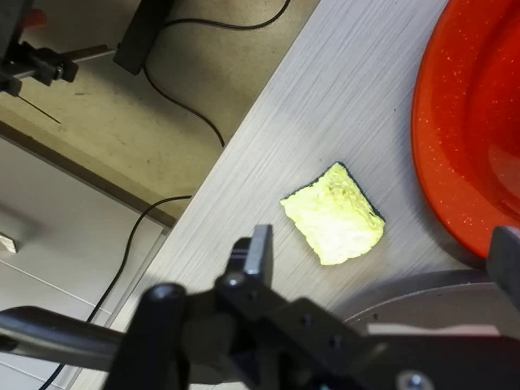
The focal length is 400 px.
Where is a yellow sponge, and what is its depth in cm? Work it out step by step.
Position in the image: (329, 209)
Endpoints: (311, 183), (361, 254)
Apparent size = sqrt((361 - 311)**2 + (254 - 183)**2) = 87 px
Actual size ~ 6.3 cm
Depth = focal length * actual size / apparent size = 400 * 6.3 / 87 = 29.0 cm
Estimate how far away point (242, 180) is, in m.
0.287
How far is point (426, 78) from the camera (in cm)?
23.7
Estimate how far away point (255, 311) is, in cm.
10.3
